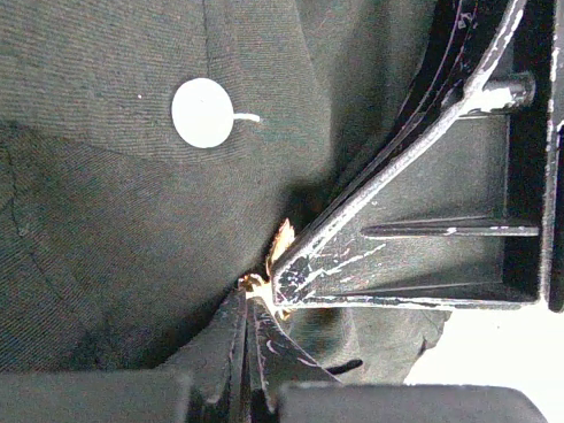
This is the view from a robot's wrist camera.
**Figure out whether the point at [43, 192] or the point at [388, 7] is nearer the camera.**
the point at [43, 192]

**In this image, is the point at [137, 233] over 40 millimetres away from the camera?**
yes

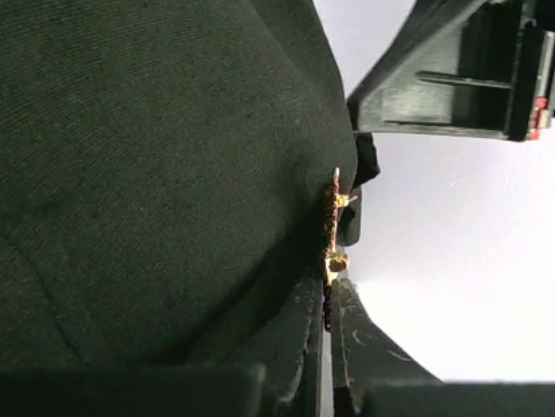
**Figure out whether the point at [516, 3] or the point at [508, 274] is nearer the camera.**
the point at [516, 3]

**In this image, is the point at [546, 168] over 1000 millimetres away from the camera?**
no

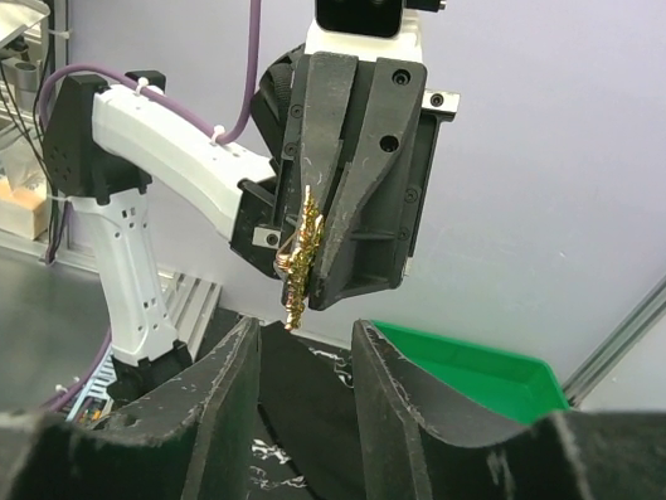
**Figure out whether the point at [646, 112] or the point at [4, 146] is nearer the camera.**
the point at [646, 112]

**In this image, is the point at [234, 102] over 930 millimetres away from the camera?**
no

